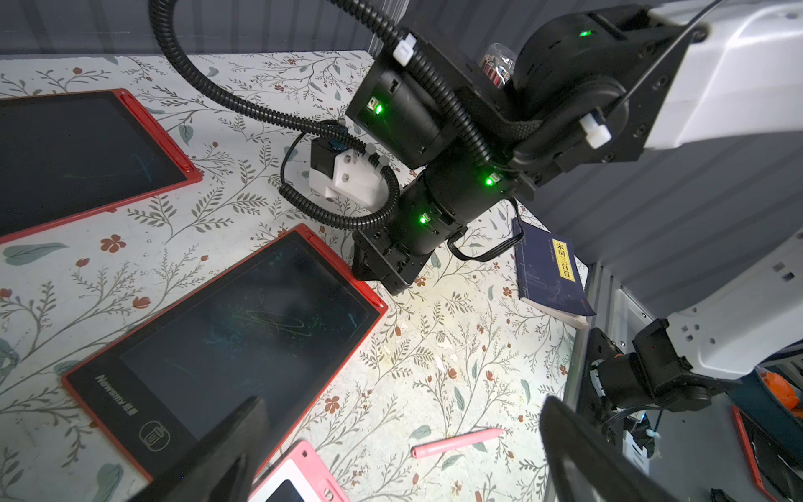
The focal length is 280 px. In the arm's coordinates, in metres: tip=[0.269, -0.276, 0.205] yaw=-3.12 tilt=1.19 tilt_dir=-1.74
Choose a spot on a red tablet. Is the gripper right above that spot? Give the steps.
Red tablet: pixel (263, 335)
Going straight down, the gripper lands at: (305, 459)
Gap right in the picture ~ -0.057 m
Gap up in the picture ~ 0.086 m
Picture right, in the arm's axes = (cos(yaw), sin(yaw)) = (cos(-3.12), sin(-3.12)) = (-1.000, -0.022)
Picture up, in the arm's axes = (-sin(yaw), cos(yaw)) = (0.022, -1.000)
Move = gap right * picture right + gap up * picture up = -0.057 * (-1.000, -0.022) + 0.086 * (0.022, -1.000) = (0.059, -0.085) m
New position = tip + move = (0.269, -0.276) + (0.059, -0.085) = (0.328, -0.361) m
Distance to move = sqrt(0.059**2 + (-0.085)**2) = 0.103 m
Lined up (within 0.02 m)? 0.103 >= 0.02, so no
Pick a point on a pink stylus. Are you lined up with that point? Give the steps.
Pink stylus: pixel (447, 445)
Going straight down, the gripper lands at: (305, 459)
Gap right in the picture ~ 0.138 m
Gap up in the picture ~ 0.015 m
Picture right, in the arm's axes = (cos(yaw), sin(yaw)) = (cos(-3.12), sin(-3.12)) = (-1.000, -0.022)
Picture up, in the arm's axes = (-sin(yaw), cos(yaw)) = (0.022, -1.000)
Move = gap right * picture right + gap up * picture up = 0.138 * (-1.000, -0.022) + 0.015 * (0.022, -1.000) = (-0.138, -0.018) m
New position = tip + move = (0.269, -0.276) + (-0.138, -0.018) = (0.131, -0.294) m
Distance to move = sqrt((-0.138)**2 + (-0.018)**2) = 0.139 m
Lined up (within 0.02 m)? 0.139 >= 0.02, so no
